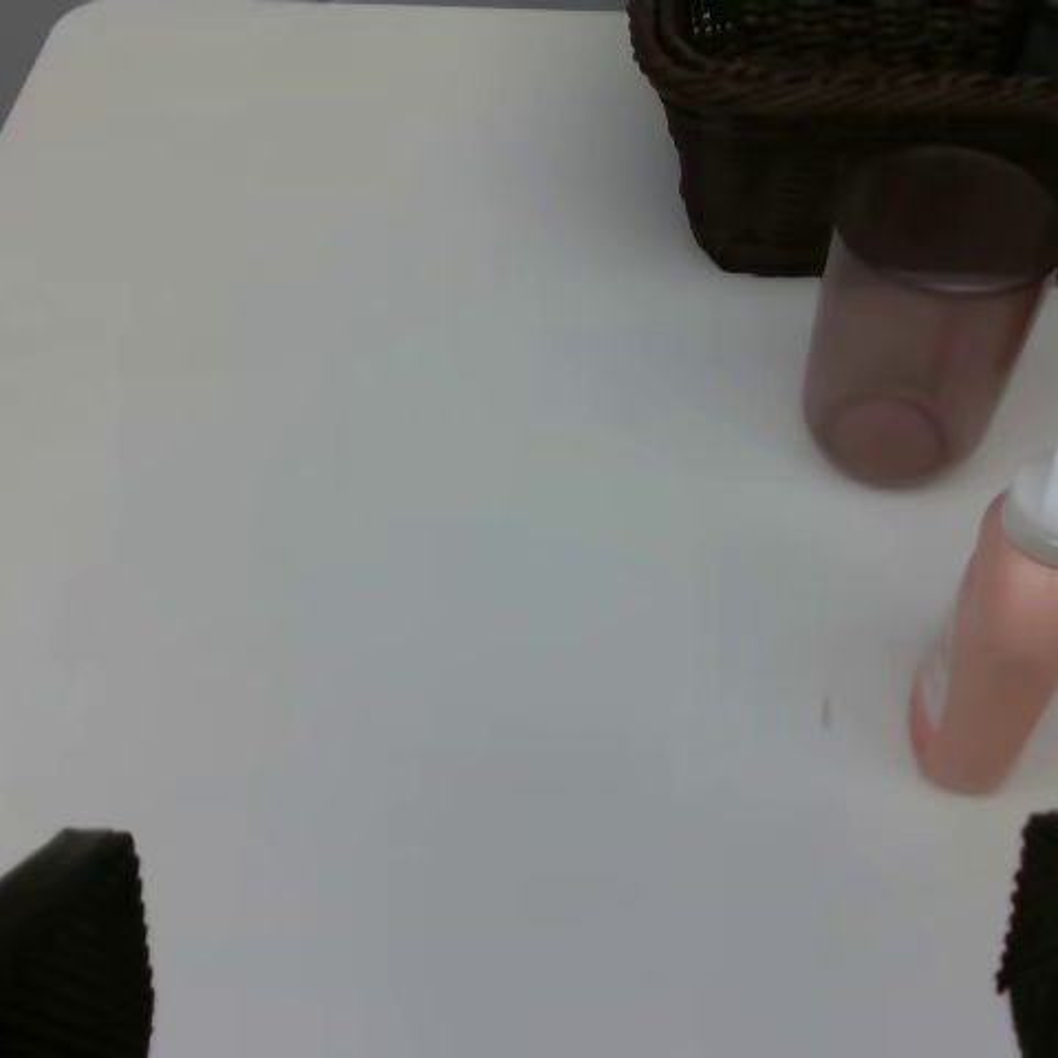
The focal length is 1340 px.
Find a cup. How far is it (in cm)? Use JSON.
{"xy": [922, 307], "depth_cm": 39.4}
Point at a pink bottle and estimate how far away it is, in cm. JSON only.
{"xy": [1012, 627], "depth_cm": 33.6}
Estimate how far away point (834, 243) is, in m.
0.409
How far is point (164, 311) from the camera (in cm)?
52.5
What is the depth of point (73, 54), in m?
0.625
